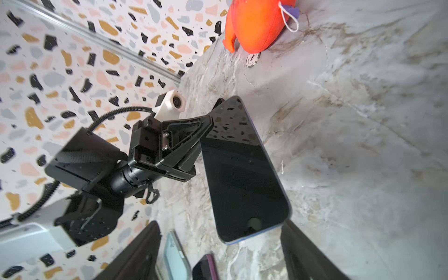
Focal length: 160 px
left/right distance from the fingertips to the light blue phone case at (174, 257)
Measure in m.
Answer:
Just about 0.115 metres to the left.
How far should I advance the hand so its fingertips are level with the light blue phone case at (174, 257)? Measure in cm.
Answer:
Around 16.6 centimetres to go.
